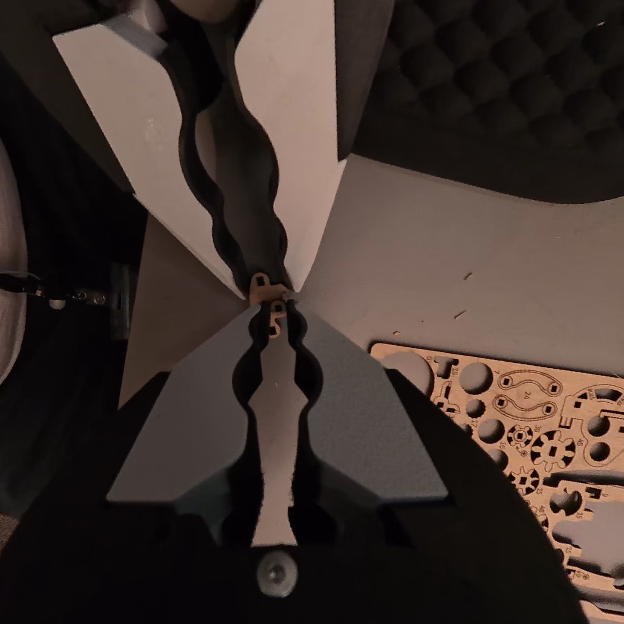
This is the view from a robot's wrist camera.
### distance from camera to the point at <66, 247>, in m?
0.278 m.

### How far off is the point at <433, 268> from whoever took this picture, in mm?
Roughly 167 mm.

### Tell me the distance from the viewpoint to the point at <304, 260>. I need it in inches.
It's roughly 5.4 in from the lens.

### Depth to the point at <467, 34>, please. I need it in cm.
I'd estimate 14.1 cm.

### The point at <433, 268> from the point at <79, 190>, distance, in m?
Somewhere around 0.280 m.

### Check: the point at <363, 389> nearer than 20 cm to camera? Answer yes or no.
Yes

